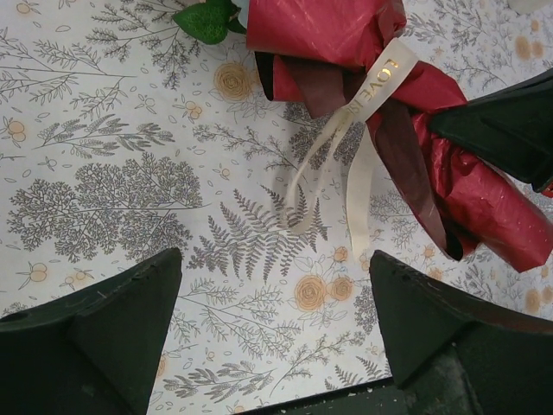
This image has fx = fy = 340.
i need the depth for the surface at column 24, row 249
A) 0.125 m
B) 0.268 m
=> B
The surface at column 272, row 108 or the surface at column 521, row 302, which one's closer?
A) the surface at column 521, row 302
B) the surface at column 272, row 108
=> B
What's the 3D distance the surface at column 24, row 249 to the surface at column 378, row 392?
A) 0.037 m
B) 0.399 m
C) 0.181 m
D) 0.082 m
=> B
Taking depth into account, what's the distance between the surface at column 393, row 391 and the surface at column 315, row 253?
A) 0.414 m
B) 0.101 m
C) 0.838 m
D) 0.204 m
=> D
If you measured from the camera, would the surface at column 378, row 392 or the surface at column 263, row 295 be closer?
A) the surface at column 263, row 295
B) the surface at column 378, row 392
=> A
